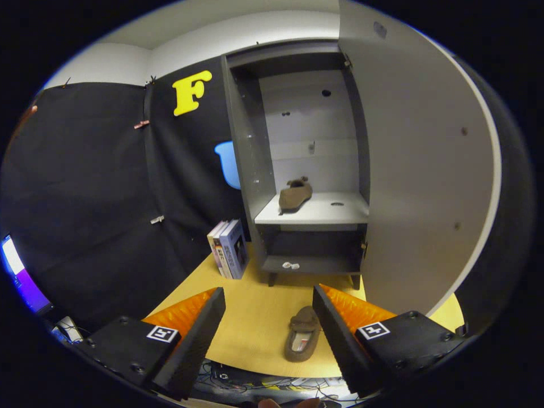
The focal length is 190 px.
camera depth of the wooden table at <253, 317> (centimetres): 50
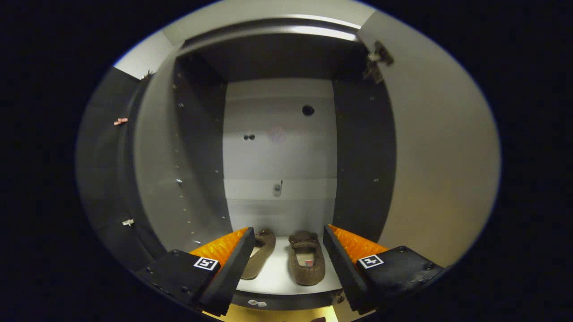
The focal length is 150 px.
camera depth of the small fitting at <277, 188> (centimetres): 43
